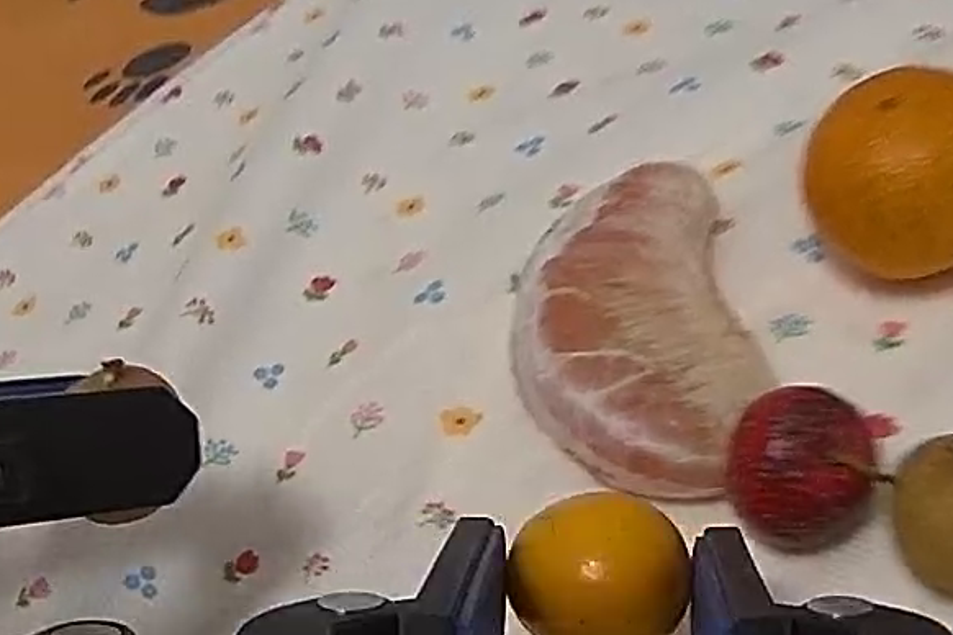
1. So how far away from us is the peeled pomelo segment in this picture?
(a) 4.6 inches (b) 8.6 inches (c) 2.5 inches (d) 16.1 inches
b
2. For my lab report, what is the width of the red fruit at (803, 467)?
1.0 inches
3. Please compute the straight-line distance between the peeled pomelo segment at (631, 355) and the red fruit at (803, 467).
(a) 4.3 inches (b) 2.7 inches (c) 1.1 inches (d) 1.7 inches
d
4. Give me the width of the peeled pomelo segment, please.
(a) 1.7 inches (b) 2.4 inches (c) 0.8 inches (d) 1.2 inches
a
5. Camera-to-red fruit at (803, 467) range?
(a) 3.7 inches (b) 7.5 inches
b
